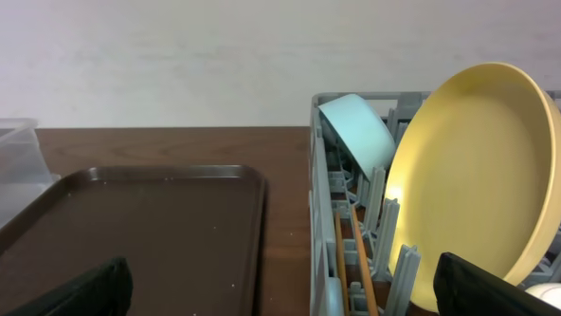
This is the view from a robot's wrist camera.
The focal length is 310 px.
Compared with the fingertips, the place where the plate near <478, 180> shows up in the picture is higher.
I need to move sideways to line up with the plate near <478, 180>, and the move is 6 inches right.
